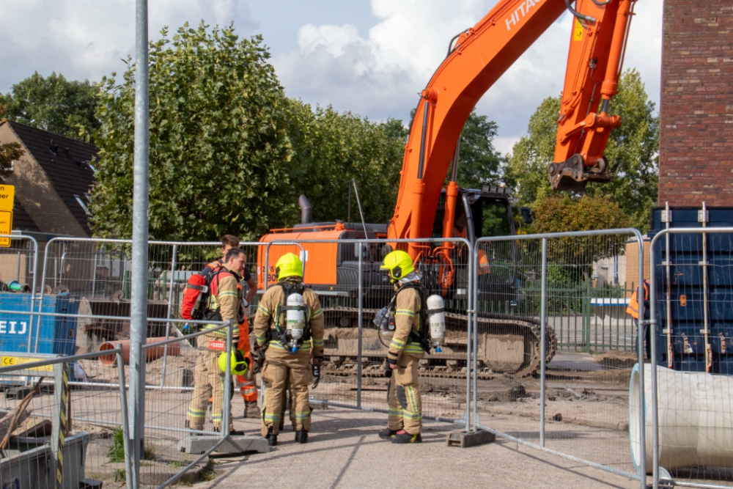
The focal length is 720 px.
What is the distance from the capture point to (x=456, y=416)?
29.8 ft

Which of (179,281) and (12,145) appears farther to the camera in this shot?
(12,145)

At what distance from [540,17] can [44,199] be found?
2890cm

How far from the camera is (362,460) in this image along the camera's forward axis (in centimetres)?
663

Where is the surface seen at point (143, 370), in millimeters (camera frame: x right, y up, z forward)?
(-1598, -903, 5125)

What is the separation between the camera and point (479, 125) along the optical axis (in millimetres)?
59125

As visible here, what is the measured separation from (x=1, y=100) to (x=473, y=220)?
37713mm

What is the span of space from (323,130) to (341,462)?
2574 centimetres

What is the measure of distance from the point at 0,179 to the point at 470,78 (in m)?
25.0

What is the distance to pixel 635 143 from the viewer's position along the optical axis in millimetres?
47969

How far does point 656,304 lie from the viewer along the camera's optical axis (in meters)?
5.47

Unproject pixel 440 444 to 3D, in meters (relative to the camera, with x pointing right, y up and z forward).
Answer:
(0.76, -2.05, 7.32)

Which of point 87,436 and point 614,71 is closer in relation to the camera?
point 87,436

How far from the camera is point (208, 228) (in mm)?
17812

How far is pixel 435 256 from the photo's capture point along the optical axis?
391 inches

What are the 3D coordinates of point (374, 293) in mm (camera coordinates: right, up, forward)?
(108, -689, 10039)

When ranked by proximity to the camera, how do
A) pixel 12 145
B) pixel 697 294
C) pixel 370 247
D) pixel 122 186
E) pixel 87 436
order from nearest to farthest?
pixel 87 436, pixel 697 294, pixel 370 247, pixel 122 186, pixel 12 145

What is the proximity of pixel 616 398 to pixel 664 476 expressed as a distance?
1573 mm

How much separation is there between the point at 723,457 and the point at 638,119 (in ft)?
152

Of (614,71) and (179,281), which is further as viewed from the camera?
(179,281)

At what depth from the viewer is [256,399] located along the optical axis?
7.83 meters

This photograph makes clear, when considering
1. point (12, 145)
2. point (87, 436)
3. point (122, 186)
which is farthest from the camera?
point (12, 145)

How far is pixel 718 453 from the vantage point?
582cm
